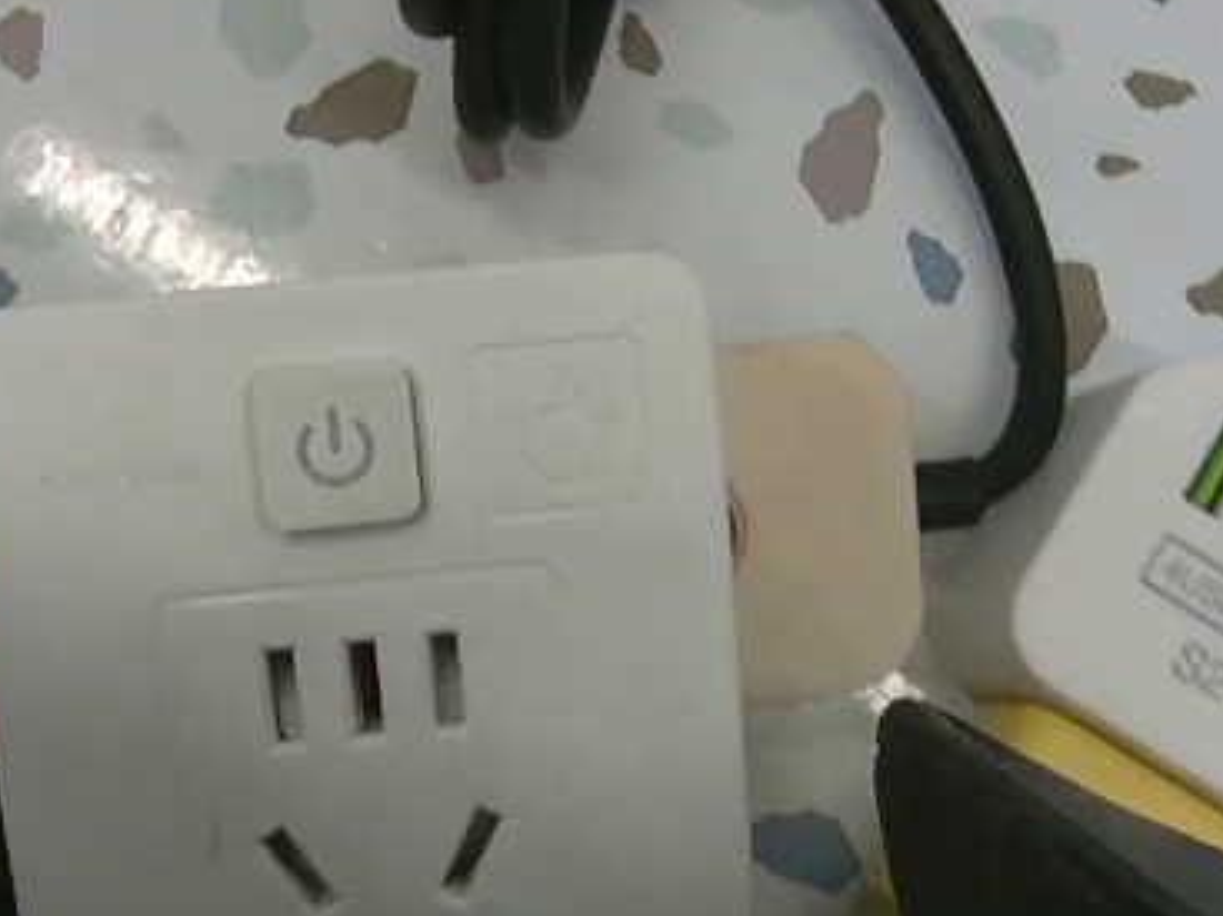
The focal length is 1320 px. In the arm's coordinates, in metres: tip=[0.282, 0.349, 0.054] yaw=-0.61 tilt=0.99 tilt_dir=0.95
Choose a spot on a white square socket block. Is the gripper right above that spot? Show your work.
White square socket block: pixel (378, 764)
Where the gripper would land: (507, 733)
Gap right in the picture ≈ -0.010 m
Gap up in the picture ≈ -0.002 m
Picture right, in the arm's axes = (cos(yaw), sin(yaw)) = (cos(-0.61), sin(-0.61)) = (0.820, -0.573)
Picture up, in the arm's axes = (-sin(yaw), cos(yaw)) = (0.573, 0.820)
Move = gap right × picture right + gap up × picture up = -0.010 × (0.820, -0.573) + (-0.002) × (0.573, 0.820) = (-0.009, 0.004) m
Target = tip + move = (0.282, 0.349) + (-0.009, 0.004) = (0.273, 0.353) m
Length of the move = √((-0.009)² + 0.004²) = 0.010 m
Lined up (within 0.02 m)? 0.010 < 0.02, so yes
